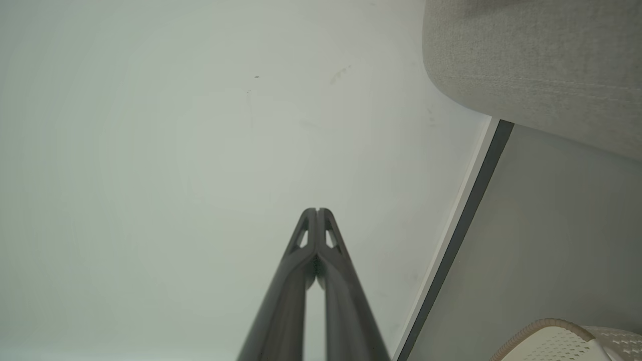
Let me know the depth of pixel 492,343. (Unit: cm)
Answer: 57.5 cm.
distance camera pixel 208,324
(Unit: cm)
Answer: 82.6 cm.
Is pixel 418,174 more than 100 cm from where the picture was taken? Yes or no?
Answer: No.
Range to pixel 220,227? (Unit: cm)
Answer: 65.6 cm.
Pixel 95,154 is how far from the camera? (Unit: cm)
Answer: 54.4 cm.
